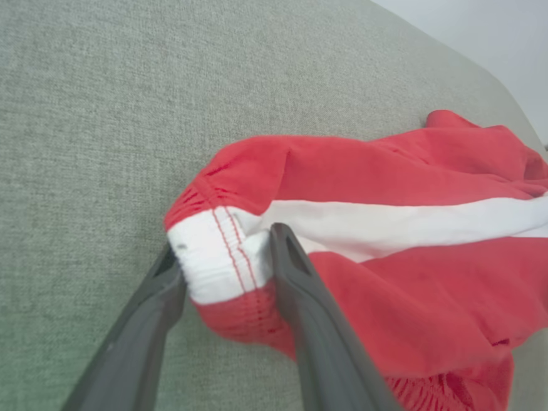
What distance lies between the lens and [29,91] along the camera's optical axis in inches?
4.20

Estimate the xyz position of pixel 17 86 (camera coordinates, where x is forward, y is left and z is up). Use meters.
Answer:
(0.105, 0.100, 0.047)

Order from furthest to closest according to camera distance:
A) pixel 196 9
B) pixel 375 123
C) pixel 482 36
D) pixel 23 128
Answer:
pixel 482 36, pixel 375 123, pixel 196 9, pixel 23 128

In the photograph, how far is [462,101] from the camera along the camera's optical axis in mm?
369

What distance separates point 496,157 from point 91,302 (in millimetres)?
277

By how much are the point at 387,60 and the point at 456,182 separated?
16.9 centimetres

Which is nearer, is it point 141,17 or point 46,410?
point 46,410

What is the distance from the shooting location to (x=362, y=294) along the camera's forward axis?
0.413 ft

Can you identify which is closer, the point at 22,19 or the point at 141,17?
the point at 22,19

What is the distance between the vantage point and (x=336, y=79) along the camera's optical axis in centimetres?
23.3

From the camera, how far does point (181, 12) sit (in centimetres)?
17.2

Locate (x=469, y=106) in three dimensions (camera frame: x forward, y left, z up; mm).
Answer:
(373, -217, 110)

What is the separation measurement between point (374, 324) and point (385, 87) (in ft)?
0.705

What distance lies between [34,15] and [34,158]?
7.2 centimetres

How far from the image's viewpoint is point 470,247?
0.588 feet

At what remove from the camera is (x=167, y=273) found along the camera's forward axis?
8.4 cm

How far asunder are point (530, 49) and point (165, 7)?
34.41 inches

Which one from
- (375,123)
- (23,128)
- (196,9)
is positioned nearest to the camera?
(23,128)

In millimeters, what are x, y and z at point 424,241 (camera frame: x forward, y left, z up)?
(164, -75, -19)

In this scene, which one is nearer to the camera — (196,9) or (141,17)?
(141,17)

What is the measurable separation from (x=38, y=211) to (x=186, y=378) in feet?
0.269

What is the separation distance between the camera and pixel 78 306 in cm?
9.3

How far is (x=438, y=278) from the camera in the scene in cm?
16.1
